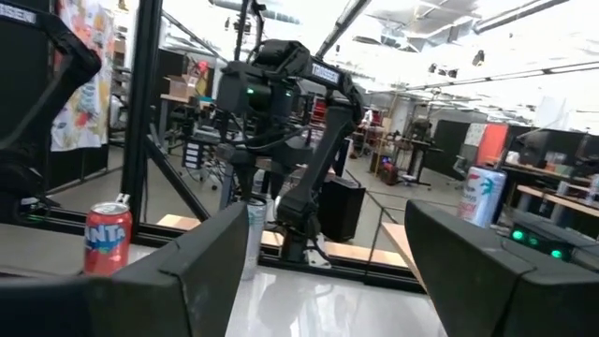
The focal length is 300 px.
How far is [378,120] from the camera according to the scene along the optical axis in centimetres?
498.4

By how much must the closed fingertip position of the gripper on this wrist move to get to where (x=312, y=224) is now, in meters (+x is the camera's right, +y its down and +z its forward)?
(0.017, 0.105, 0.550)

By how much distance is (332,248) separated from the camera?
2.499 ft

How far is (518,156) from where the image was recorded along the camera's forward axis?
11.865 ft

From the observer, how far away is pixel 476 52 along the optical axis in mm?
4410

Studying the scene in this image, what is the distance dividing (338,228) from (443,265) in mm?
2609

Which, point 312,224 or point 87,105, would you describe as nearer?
point 312,224

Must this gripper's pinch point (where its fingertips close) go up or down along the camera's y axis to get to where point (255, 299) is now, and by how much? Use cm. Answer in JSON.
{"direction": "down", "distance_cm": 21.2}

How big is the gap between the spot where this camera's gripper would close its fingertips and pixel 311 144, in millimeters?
438

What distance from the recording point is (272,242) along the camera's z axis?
73.1cm

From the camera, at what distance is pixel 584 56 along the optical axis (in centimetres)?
371.0

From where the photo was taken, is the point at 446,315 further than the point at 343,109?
No

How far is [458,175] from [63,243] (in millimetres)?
5033

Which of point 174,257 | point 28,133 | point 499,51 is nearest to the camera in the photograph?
point 174,257

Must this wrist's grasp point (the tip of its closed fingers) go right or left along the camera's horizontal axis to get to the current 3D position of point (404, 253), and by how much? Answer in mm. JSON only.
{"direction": "right", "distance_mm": 161}

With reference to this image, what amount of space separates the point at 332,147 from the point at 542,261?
1.956ft

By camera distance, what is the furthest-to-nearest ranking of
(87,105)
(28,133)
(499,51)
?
(499,51) → (87,105) → (28,133)

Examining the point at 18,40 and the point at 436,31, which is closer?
the point at 18,40

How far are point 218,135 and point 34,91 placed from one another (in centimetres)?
140.7

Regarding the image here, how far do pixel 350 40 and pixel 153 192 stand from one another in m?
3.67

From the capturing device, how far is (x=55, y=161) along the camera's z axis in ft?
8.66

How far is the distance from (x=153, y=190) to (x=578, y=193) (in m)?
4.05

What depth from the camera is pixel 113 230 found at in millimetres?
481

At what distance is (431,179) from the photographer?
4927mm

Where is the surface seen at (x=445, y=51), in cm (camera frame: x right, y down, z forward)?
(220.6, -175.9, 457.0)

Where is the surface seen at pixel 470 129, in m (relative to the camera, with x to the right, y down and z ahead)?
(2.565, -0.564, 4.533)

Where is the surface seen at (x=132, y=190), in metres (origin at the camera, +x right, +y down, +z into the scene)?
(-0.342, 0.048, 0.619)
